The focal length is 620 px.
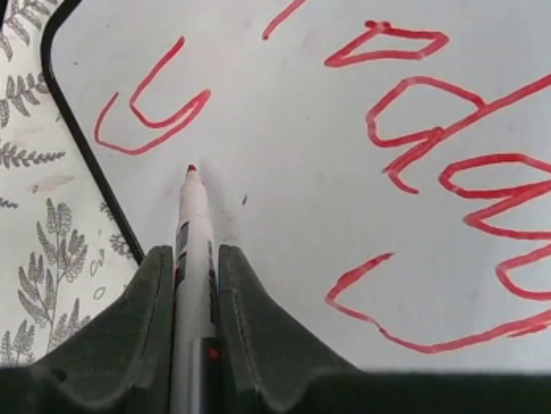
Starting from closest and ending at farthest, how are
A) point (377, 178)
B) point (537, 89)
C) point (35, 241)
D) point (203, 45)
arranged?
point (537, 89), point (377, 178), point (203, 45), point (35, 241)

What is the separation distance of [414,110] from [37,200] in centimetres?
15.3

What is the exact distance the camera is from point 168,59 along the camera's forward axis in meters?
0.20

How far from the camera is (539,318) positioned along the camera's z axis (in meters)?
0.15

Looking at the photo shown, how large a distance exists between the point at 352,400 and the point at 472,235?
0.13 metres

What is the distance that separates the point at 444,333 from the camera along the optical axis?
0.17m

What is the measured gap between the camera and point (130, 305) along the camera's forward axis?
0.10m

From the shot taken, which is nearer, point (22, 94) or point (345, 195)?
point (345, 195)

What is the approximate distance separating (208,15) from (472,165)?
92 mm

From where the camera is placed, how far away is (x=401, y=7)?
0.16 metres

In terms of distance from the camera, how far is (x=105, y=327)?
0.301 feet

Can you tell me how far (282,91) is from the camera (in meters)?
0.18

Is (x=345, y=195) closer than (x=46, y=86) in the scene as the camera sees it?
Yes

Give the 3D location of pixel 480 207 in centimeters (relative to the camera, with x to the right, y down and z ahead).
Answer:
(5.0, 0.0, 15.8)

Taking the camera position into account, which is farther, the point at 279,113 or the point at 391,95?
the point at 279,113

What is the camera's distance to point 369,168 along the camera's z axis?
6.77 inches

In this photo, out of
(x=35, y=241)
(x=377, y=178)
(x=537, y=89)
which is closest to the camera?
(x=537, y=89)

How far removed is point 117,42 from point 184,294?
123 mm

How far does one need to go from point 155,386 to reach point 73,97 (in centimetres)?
18.1

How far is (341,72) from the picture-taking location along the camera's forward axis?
0.17 metres

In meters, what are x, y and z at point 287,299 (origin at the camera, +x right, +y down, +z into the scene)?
(0.003, 0.028, 0.194)

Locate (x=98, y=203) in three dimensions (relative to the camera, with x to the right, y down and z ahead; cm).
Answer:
(-7.1, -0.1, 24.4)

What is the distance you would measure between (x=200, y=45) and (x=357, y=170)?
0.216 ft
